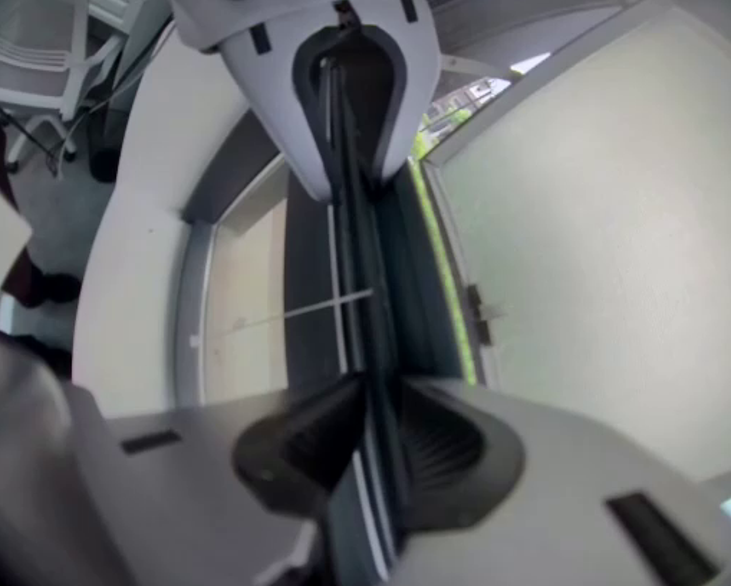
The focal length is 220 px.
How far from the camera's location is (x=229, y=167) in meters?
0.46

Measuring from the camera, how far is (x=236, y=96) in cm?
31.2

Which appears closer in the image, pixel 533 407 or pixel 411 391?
pixel 533 407

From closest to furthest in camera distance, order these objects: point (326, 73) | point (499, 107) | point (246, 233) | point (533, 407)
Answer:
point (533, 407) → point (326, 73) → point (499, 107) → point (246, 233)

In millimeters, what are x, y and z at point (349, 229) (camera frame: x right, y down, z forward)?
(-11, -45, 146)

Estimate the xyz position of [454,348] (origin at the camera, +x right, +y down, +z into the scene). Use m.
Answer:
(0.048, 0.031, 0.111)

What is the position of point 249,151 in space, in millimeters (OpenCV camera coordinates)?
(-287, -331, 424)

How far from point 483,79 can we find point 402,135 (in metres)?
0.43

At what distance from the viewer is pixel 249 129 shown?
0.37m

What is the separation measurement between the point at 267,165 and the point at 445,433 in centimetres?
61.9

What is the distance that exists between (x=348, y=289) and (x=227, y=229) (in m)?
0.78

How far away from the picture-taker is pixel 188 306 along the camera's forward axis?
56.4 centimetres

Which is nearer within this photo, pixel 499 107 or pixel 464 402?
pixel 464 402

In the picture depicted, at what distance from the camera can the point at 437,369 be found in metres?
0.11

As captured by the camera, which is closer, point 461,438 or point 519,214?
point 461,438

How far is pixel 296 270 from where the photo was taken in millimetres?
184

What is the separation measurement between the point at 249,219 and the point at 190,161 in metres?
0.27

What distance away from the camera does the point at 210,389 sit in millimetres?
556

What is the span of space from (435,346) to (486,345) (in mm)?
295

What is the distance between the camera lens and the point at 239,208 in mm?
613

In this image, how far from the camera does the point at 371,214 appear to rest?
0.14 meters

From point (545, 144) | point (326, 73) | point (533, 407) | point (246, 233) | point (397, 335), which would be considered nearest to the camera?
point (533, 407)

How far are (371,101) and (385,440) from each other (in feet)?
0.68
